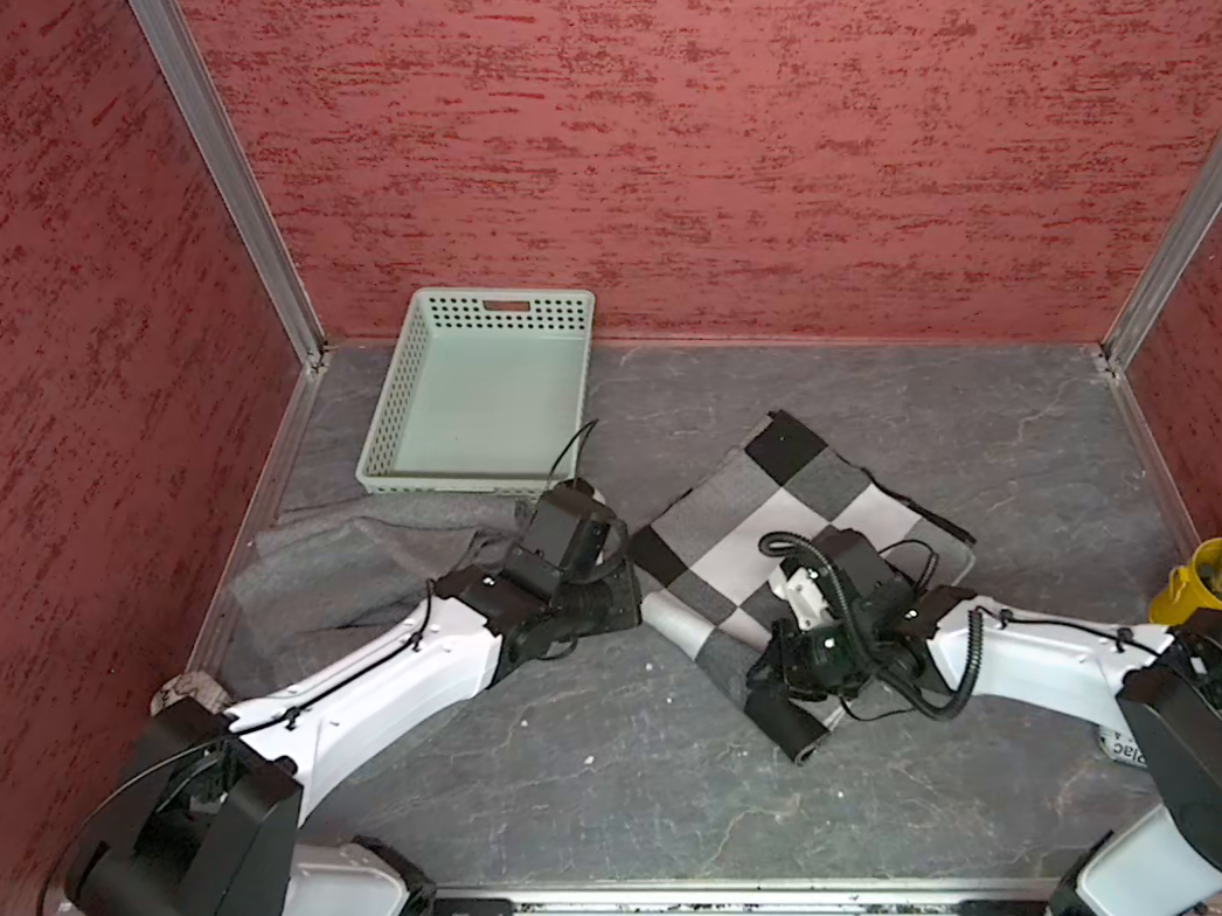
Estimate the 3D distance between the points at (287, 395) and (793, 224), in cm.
75.9
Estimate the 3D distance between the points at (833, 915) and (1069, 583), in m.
0.469
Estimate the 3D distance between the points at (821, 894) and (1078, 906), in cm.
23.7
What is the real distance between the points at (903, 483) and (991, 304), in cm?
32.1
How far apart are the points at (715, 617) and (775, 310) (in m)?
0.477
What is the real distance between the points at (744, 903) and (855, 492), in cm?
48.0
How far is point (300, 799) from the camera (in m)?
0.429
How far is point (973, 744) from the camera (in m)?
0.879
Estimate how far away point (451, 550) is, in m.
0.950
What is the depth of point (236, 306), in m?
1.085
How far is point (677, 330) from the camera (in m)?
1.255
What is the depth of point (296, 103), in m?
0.973
